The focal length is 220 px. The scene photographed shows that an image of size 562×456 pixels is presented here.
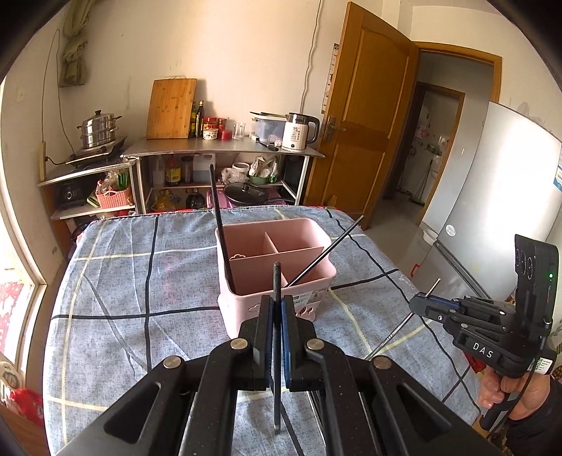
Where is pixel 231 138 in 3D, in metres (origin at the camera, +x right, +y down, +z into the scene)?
(-0.327, -0.749, 1.350)

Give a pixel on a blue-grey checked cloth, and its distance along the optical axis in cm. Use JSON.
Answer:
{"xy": [140, 281], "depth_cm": 33.3}

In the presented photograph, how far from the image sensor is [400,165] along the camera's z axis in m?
2.752

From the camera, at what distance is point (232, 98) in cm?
124.8

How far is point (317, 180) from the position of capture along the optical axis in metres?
1.524

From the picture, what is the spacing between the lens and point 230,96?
123.8 cm

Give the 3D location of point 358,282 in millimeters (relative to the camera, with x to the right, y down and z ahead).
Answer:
(170, 79, 433)

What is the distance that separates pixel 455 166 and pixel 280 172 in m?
2.221

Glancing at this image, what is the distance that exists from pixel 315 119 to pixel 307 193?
576 mm

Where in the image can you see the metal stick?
(403, 321)

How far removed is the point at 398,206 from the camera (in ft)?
9.671

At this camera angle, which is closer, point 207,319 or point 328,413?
point 328,413

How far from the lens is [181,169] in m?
1.339

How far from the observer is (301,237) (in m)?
0.334

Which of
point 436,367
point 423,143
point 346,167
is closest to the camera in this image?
point 436,367

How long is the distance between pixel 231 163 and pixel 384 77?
138.0 centimetres

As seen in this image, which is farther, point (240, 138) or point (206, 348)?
point (240, 138)

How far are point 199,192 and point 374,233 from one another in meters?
1.727

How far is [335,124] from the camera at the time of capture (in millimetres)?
1266
